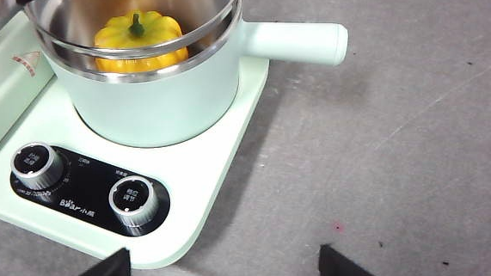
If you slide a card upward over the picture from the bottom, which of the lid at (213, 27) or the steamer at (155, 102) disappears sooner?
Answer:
The steamer.
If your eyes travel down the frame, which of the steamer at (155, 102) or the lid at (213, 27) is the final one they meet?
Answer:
The steamer.
